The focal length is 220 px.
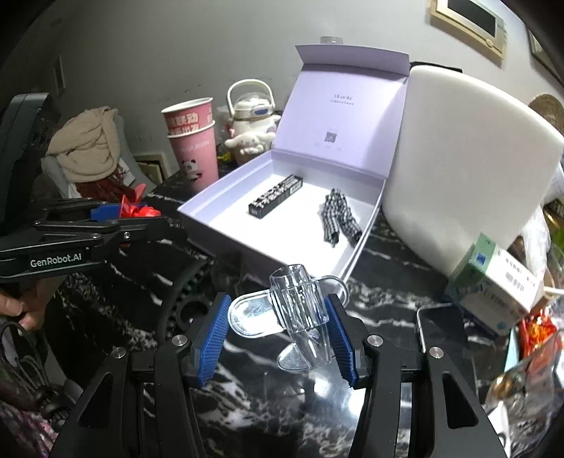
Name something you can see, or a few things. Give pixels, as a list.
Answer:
- clear plastic propeller (299, 310)

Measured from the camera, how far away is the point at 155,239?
14.9cm

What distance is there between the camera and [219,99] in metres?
0.618

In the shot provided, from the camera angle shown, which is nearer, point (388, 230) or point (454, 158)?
point (454, 158)

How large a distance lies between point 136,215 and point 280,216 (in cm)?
21.8

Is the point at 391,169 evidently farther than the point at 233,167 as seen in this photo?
No

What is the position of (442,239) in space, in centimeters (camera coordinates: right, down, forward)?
(21.5, -0.2, 22.4)

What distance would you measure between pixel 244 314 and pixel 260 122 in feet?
1.192

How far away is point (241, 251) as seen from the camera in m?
0.228

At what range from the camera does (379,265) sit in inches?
10.24

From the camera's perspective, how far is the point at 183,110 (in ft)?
0.850

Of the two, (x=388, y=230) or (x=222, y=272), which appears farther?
(x=388, y=230)

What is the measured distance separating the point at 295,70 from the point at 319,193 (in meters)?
0.409

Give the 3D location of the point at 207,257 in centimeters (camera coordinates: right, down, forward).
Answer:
(-9.6, 2.3, 28.4)

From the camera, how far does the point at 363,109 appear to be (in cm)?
30.7

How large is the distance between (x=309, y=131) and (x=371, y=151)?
4.66 inches

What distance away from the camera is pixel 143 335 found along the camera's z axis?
201mm

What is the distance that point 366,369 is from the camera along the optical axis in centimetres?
6.2
